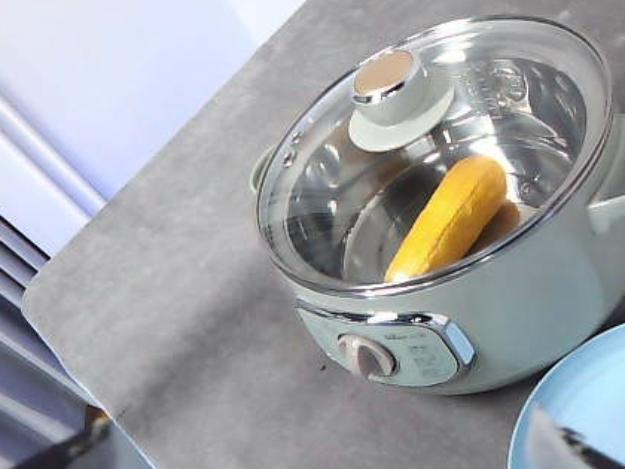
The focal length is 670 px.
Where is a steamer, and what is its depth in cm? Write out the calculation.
Position in the image: (465, 313)
Edge pixels: (321, 349), (606, 63)
Apparent span = sqrt((606 - 321)**2 + (349 - 63)**2) = 404 px
Actual span ~ 24.4 cm
Depth = focal length * actual span / apparent span = 670 * 24.4 / 404 = 40.5 cm
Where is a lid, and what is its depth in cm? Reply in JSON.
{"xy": [435, 149], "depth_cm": 52.3}
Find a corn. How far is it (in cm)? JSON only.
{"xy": [445, 218], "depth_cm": 45.5}
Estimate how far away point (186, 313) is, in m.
0.666
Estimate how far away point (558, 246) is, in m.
0.368
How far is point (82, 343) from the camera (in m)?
0.714
